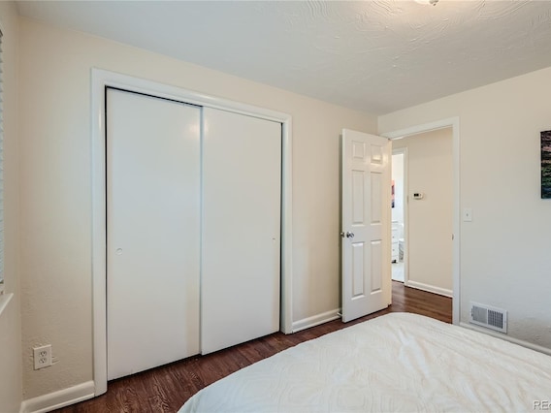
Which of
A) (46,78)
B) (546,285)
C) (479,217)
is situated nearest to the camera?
(46,78)

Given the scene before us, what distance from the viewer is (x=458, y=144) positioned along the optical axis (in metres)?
2.71

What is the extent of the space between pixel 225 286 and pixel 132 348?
77cm

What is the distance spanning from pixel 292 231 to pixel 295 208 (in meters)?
0.22

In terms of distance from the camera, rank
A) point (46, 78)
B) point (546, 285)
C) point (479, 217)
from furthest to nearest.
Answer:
point (479, 217)
point (546, 285)
point (46, 78)

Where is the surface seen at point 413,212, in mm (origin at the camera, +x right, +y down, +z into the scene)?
(2090, 96, 4305)

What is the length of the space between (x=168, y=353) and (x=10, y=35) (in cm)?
216

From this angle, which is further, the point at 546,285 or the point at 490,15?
the point at 546,285

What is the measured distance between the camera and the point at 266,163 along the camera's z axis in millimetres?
2641

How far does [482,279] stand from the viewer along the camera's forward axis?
2535 millimetres

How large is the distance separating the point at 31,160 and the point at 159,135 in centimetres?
75

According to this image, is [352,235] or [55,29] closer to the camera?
[55,29]

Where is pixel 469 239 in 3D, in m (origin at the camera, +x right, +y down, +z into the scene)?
(1.80, 0.31, 2.63)

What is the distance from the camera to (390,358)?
4.08 ft

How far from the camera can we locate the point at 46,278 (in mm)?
1757

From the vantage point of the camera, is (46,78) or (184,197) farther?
(184,197)

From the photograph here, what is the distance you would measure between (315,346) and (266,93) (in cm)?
210

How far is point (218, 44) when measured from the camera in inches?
76.4

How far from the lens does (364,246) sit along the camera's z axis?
10.2ft

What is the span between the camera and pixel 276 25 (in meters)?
1.72

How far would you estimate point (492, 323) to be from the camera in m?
2.45

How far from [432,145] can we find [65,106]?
420cm

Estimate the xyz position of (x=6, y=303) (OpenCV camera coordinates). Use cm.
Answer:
(-122, 44, 136)
